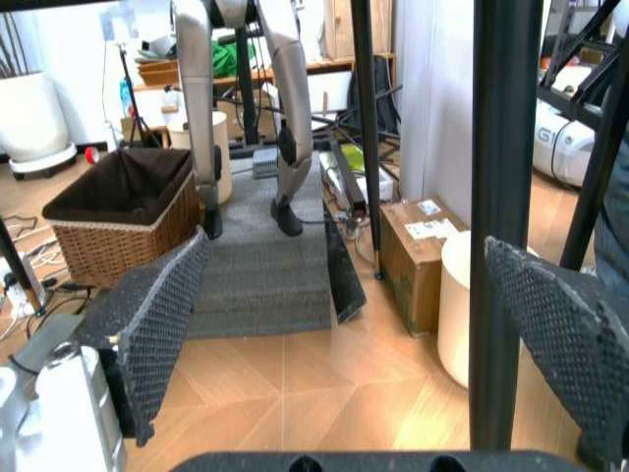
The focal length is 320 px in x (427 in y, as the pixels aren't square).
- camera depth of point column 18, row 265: 42 in
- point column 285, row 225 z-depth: 49 in
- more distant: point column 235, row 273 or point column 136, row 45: point column 136, row 45
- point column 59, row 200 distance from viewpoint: 38 in
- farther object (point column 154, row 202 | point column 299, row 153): point column 154, row 202
